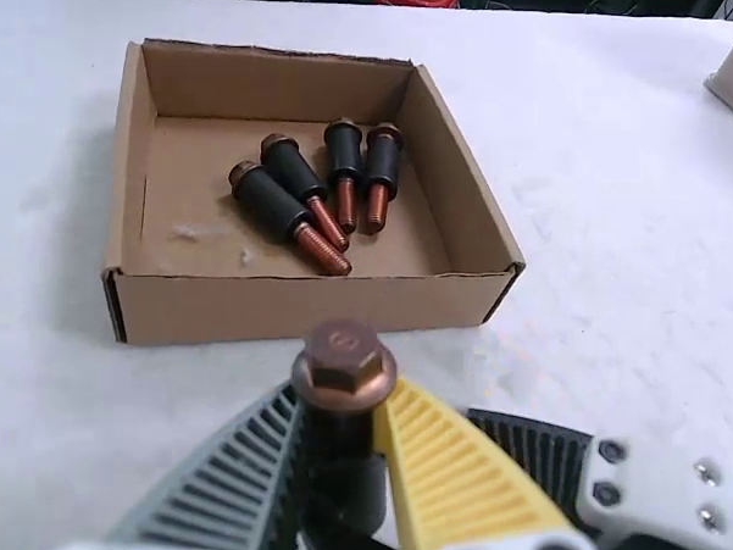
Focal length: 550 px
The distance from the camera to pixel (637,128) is 0.388 m.
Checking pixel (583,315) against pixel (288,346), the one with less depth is pixel (288,346).
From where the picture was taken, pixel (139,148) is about 0.239 m away.
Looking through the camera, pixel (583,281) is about 0.275 m away.
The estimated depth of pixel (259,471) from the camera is 0.091 m.
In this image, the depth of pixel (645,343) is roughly 0.256 m.
